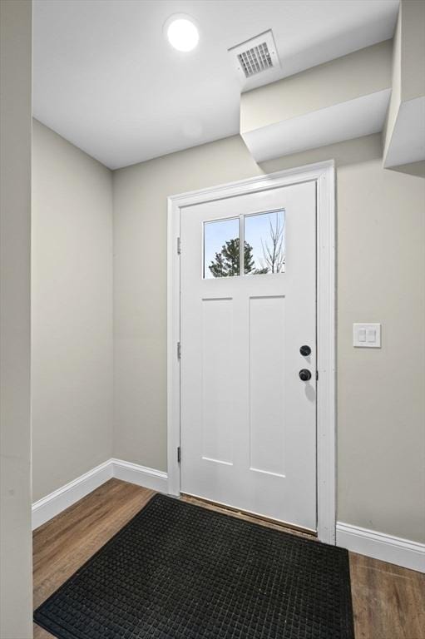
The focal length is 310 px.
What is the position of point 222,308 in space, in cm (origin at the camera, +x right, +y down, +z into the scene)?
(7, -7, 205)

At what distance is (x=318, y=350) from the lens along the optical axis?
5.78 feet

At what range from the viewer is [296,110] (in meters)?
1.51

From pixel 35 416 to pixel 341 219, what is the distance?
7.00 feet

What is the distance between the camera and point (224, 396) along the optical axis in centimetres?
205

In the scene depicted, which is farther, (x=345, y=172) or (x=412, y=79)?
(x=345, y=172)

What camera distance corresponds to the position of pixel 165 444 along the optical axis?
2.23 metres

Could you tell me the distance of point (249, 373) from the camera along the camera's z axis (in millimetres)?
1964

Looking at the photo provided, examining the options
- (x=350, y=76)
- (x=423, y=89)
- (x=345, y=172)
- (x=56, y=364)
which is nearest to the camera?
(x=423, y=89)

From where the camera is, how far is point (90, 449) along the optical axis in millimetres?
2264

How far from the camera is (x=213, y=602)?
1361 millimetres

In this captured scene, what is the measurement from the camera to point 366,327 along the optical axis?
1.65 m

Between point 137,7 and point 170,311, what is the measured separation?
5.00 feet

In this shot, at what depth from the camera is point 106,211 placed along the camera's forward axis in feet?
7.89

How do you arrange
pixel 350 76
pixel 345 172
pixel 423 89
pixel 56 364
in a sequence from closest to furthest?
pixel 423 89
pixel 350 76
pixel 345 172
pixel 56 364

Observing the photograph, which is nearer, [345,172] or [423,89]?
[423,89]

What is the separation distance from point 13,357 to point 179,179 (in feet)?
6.27

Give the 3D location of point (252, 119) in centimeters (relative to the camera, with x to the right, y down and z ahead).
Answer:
(21, -104, 161)

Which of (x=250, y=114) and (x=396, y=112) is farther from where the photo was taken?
(x=250, y=114)

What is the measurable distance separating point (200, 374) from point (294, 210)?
1.21m

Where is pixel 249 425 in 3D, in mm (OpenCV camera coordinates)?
(233, 676, 1968)

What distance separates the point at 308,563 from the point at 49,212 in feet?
8.14

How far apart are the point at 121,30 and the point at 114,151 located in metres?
0.96
